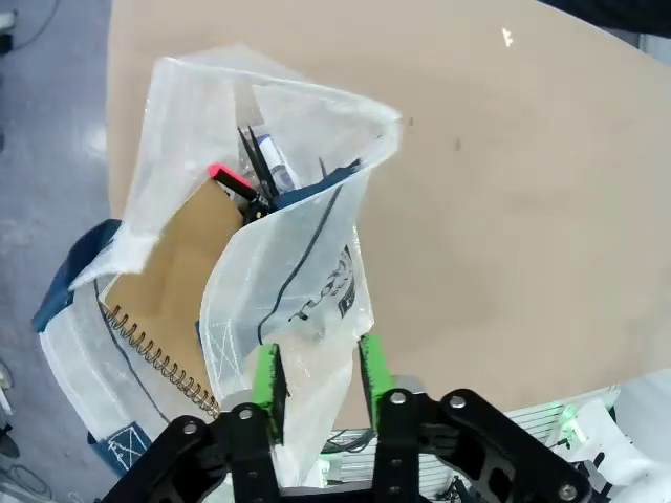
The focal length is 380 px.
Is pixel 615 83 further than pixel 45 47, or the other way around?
pixel 45 47

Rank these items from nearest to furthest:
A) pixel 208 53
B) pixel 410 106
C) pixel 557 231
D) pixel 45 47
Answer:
pixel 208 53
pixel 410 106
pixel 557 231
pixel 45 47

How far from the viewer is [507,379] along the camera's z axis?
52.3cm

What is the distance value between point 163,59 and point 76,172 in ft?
3.809

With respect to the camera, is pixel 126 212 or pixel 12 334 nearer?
pixel 126 212

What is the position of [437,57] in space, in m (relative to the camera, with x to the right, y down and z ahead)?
(0.104, -0.202, 0.340)

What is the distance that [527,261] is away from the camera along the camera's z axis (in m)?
0.443

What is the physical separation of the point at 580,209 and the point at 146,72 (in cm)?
53.2

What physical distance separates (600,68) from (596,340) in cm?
42.3

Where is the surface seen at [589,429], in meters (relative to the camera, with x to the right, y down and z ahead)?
(0.609, 0.414, 0.696)

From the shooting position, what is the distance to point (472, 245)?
42.7cm

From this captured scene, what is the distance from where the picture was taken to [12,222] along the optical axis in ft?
3.863

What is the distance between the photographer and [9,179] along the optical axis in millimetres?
1115

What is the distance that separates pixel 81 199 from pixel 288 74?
1256 millimetres

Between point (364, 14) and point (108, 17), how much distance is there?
3.904 ft

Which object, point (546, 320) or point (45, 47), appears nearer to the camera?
point (546, 320)

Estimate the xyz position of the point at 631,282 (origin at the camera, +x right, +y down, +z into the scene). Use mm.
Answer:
(479, 42, 480)

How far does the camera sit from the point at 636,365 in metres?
0.579

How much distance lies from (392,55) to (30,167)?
147.8 cm

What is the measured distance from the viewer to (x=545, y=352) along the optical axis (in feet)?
1.675

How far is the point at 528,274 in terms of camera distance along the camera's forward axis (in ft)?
1.475

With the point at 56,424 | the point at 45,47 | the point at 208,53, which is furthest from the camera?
the point at 56,424

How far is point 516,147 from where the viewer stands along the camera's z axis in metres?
0.383
